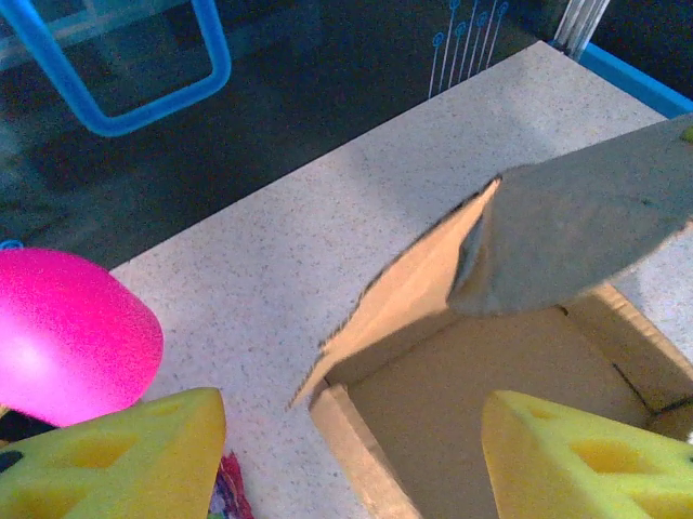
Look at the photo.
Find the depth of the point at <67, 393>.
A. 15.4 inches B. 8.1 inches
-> B
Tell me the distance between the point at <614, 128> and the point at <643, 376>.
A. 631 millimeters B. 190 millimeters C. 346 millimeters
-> C
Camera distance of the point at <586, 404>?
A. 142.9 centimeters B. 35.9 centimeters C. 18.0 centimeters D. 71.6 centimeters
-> B
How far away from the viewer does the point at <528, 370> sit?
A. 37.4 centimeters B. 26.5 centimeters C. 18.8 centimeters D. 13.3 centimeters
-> A
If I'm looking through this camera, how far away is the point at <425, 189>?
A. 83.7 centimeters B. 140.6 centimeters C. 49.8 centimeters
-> C
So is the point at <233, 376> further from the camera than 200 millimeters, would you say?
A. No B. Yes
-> B
